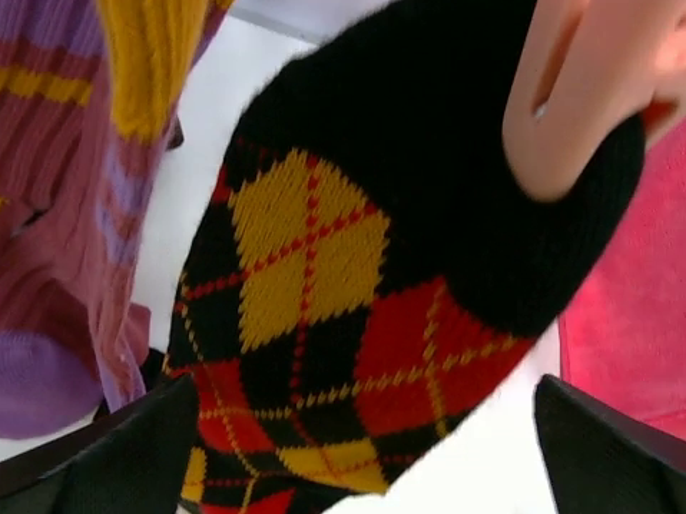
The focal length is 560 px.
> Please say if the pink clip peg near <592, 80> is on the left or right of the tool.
Right.
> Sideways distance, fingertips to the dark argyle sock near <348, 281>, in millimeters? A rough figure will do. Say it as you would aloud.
Three millimetres left.
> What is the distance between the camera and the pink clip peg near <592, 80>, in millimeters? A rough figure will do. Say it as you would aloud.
Seventy-nine millimetres.
